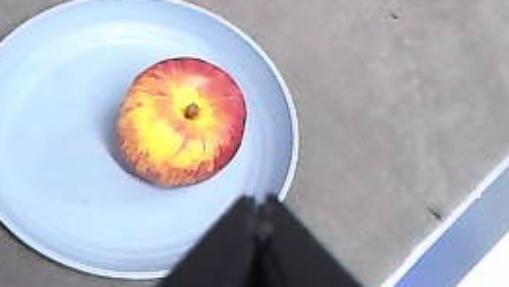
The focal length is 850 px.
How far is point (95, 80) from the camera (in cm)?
55.0
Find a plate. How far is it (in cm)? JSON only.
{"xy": [48, 91], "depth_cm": 53.8}
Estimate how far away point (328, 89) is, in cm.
58.9
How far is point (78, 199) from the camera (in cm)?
50.1
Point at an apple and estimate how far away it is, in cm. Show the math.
Position in the image: (181, 116)
Opposite edges: (117, 121), (244, 121)
Size in the image = 244 - 117 = 127 px
Actual size ≈ 7.5 cm
Depth = focal length · actual size / size in the image = 850 · 7.5 / 127 = 50.2 cm
